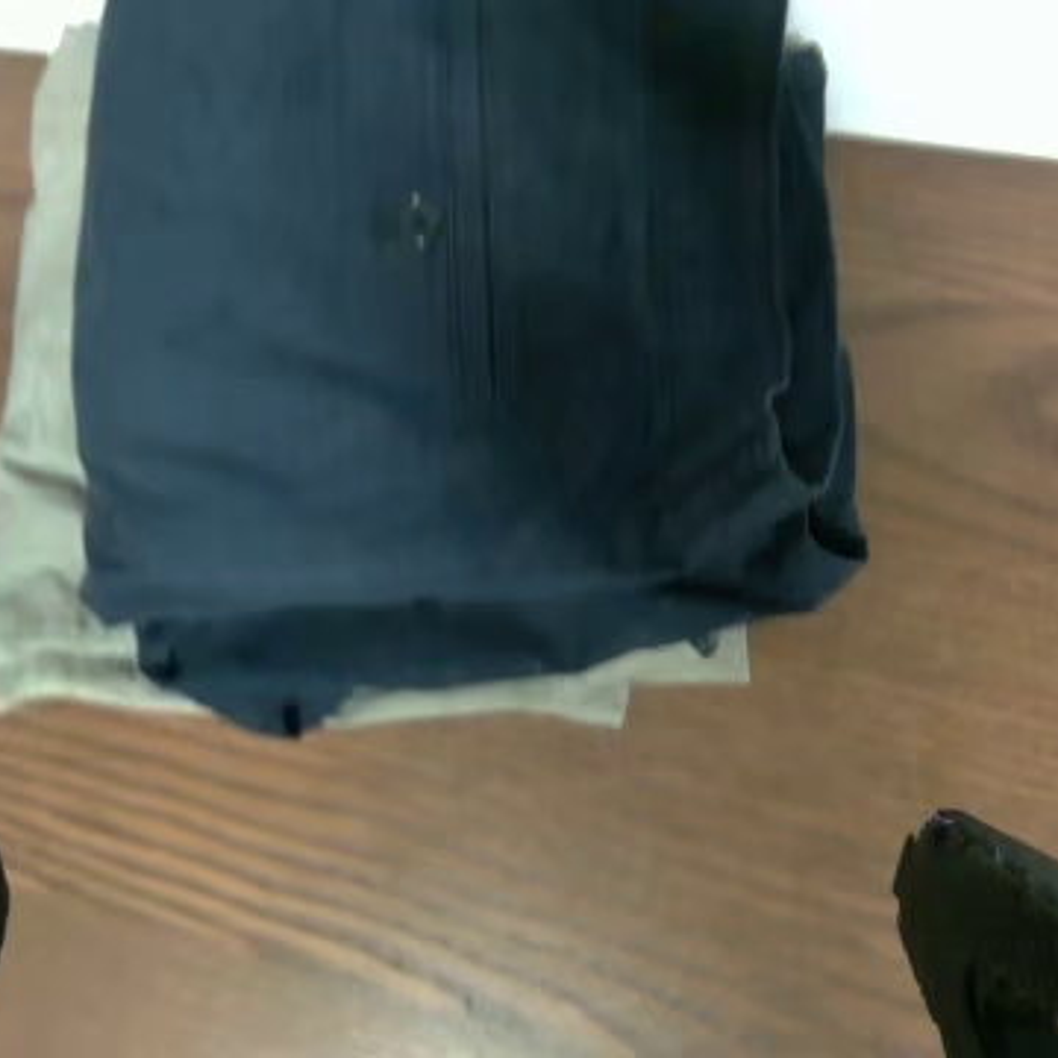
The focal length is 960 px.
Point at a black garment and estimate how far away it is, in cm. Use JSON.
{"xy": [462, 371], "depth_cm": 29.5}
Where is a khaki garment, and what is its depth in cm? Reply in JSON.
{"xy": [51, 656], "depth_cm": 33.6}
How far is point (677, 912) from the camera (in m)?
0.322
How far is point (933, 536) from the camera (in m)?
0.340
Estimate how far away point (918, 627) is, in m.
0.333
